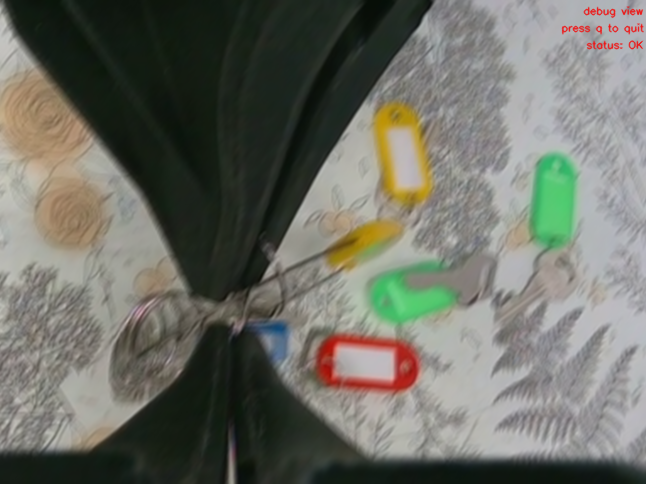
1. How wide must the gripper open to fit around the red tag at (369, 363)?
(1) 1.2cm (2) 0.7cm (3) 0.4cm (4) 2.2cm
4
